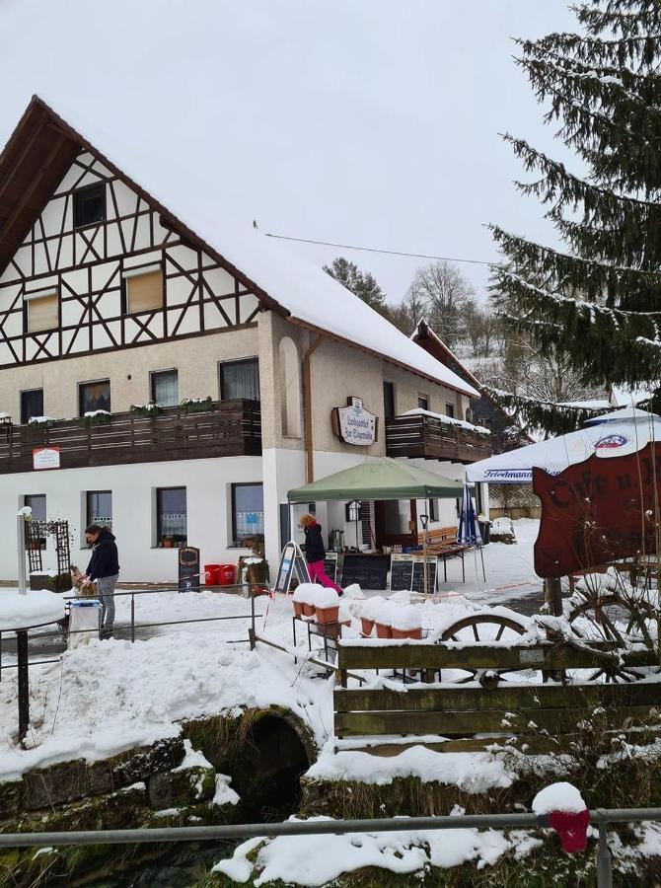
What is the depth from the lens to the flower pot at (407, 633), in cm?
675.4
